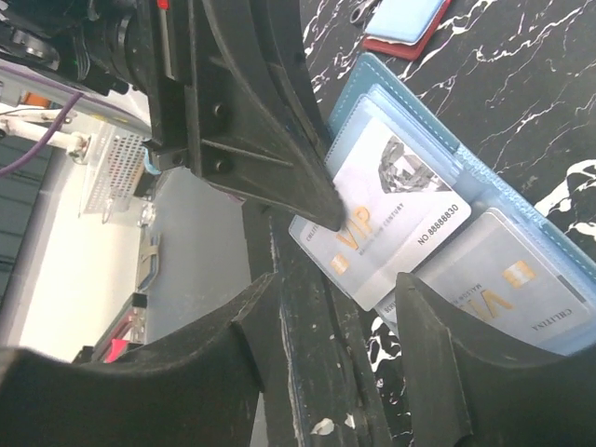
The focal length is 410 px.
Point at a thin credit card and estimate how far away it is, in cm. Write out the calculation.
Position in the image: (491, 274)
Opposite edges: (455, 239), (550, 338)
Span in the image = sqrt((550 - 455)^2 + (338 - 239)^2) = 137 px
True span: about 5.4 cm
Depth = focal length * true span / span in the image = 410 * 5.4 / 137 = 16.2 cm
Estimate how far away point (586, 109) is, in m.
0.25
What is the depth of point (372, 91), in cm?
16.7
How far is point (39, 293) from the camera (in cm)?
205.3
